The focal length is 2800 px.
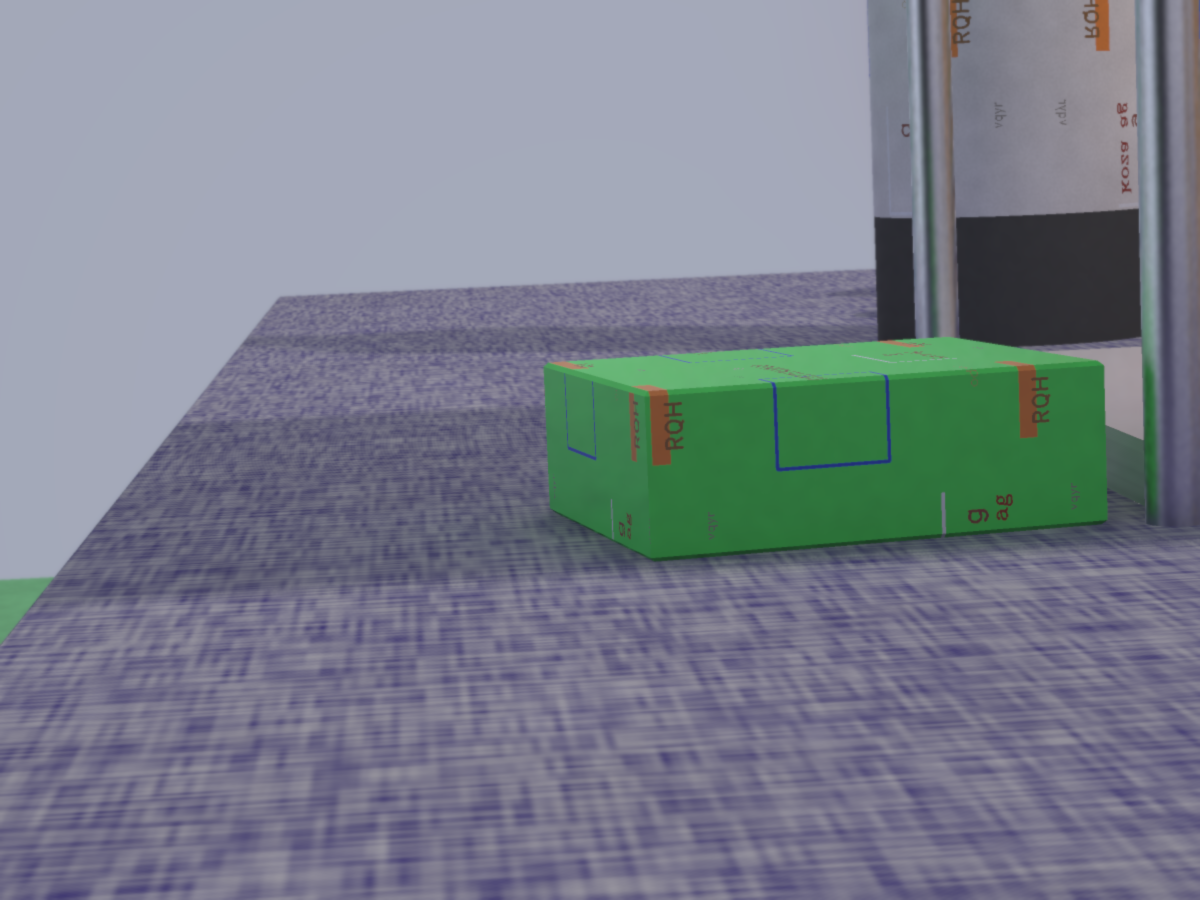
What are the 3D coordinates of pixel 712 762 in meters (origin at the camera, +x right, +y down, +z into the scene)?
(0.013, 0.035, 0.315)

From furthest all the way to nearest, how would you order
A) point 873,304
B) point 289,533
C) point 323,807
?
1. point 873,304
2. point 289,533
3. point 323,807

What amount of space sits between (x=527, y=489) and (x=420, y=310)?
60.4 cm

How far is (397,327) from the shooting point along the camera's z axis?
106.2 centimetres

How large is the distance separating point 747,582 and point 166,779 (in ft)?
0.461

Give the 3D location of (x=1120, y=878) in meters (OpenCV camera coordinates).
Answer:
(0.048, 0.040, 0.260)

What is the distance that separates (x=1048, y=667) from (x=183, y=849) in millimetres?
126

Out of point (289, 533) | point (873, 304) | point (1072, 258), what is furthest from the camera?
point (873, 304)

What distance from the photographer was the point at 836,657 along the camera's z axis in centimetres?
37.3

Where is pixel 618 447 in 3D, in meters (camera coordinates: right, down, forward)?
(0.003, 0.000, 0.476)

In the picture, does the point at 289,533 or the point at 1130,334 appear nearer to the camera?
the point at 289,533

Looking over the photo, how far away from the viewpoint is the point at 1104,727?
1.063 feet

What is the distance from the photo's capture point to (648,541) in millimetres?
461

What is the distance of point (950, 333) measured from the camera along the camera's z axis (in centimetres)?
68.7

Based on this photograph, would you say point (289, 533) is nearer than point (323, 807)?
No

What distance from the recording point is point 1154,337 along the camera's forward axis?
47.4 centimetres

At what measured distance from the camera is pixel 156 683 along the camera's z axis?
1.231 ft

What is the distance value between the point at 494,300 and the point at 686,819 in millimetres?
926

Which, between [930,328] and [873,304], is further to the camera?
[873,304]

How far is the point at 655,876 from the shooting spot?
0.268m

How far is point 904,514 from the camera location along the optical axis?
471mm

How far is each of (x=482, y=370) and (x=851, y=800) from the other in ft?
1.851
